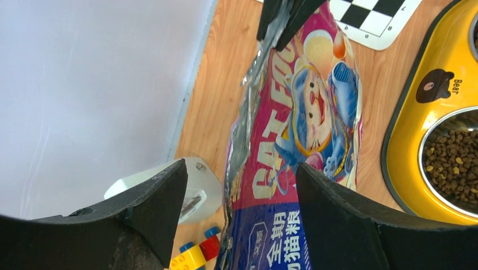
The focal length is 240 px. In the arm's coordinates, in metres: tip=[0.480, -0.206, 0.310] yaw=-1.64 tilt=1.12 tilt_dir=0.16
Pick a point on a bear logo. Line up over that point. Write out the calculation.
Bear logo: at (432, 91)
Going straight down, the gripper lands at: (241, 165)
Error right in the picture: about 0.166 m
Error up in the picture: about 0.115 m
Picture right, in the arm's axes = (cos(yaw), sin(yaw)) = (cos(-1.64), sin(-1.64)) = (-0.069, -0.998)
Picture up, in the arm's axes = (-sin(yaw), cos(yaw)) = (0.998, -0.069)
Move = error right * picture right + error up * picture up = 0.166 * (-0.069, -0.998) + 0.115 * (0.998, -0.069) = (0.103, -0.174) m
New position = tip + move = (0.480, -0.206) + (0.103, -0.174) = (0.583, -0.380) m
Length of the move = sqrt(0.103^2 + (-0.174)^2) = 0.202 m
Already lined up (within 0.02 m)? 0.202 >= 0.02, so no
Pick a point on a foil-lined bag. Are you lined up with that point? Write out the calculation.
Foil-lined bag: at (297, 126)
Going straight down, the gripper lands at: (241, 165)
Error right in the picture: about 0.025 m
Error up in the picture: about 0.033 m
Picture right, in the arm's axes = (cos(yaw), sin(yaw)) = (cos(-1.64), sin(-1.64)) = (-0.069, -0.998)
Picture up, in the arm's axes = (-sin(yaw), cos(yaw)) = (0.998, -0.069)
Move = error right * picture right + error up * picture up = 0.025 * (-0.069, -0.998) + 0.033 * (0.998, -0.069) = (0.031, -0.027) m
New position = tip + move = (0.480, -0.206) + (0.031, -0.027) = (0.511, -0.233) m
Length of the move = sqrt(0.031^2 + (-0.027)^2) = 0.041 m
Lined up (within 0.02 m)? 0.041 >= 0.02, so no
